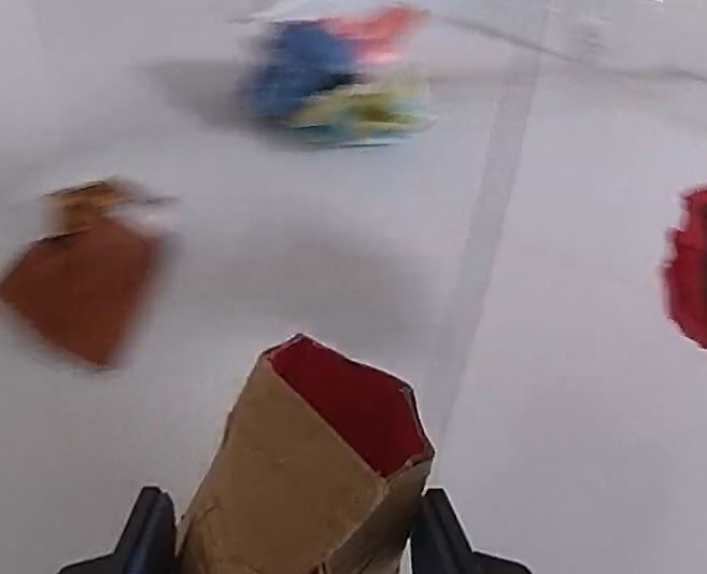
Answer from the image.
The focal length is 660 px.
distance camera the point at <372, 65>
A rough figure will do. Answer: Around 307 mm.
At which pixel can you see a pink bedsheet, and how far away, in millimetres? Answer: I can't spot any pink bedsheet.
Can you tell how far the point at <409, 330> is from the camera? A rough figure will do. Answer: About 234 mm.
